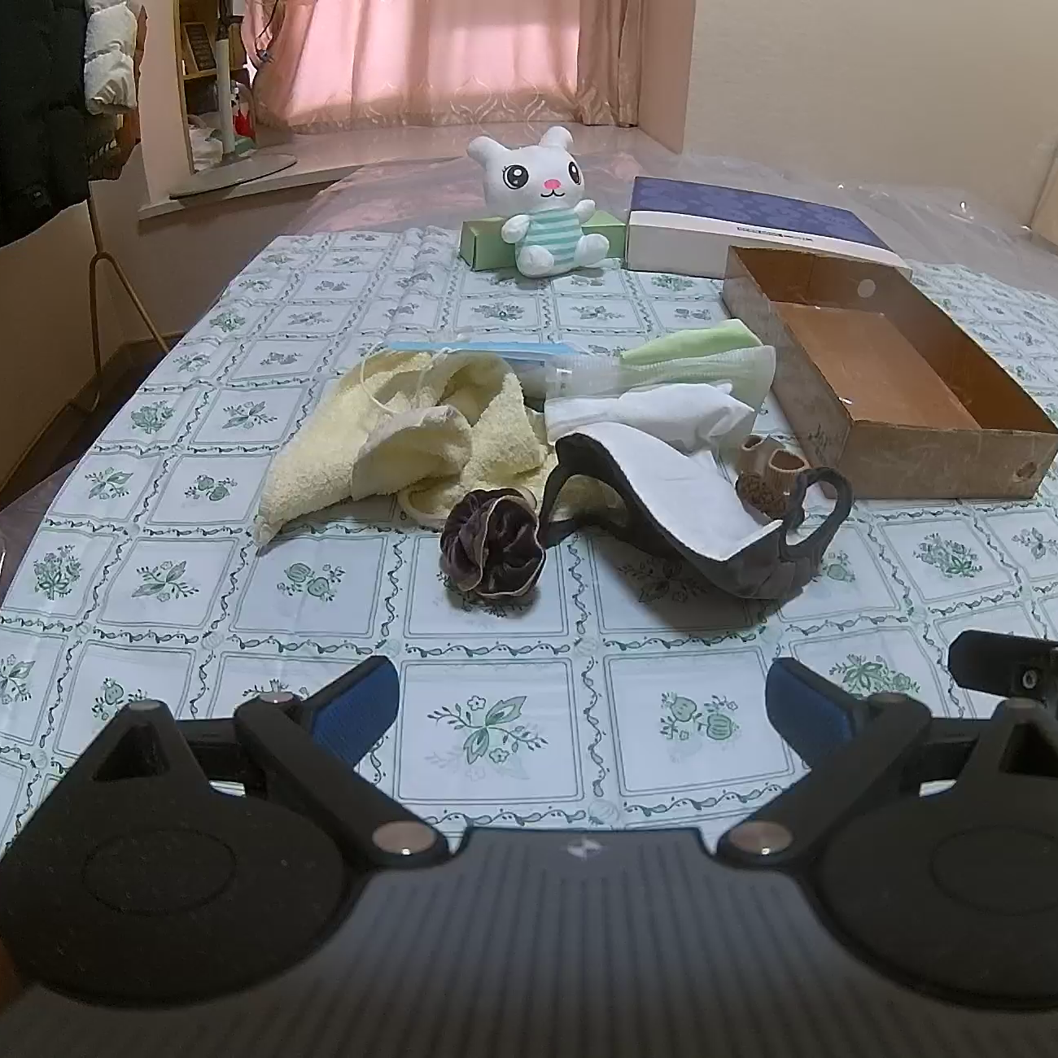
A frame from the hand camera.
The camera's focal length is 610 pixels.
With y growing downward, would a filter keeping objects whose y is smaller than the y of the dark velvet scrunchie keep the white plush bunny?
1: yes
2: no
1
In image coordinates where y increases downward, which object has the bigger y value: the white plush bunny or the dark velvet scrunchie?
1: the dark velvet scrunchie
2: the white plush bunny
1
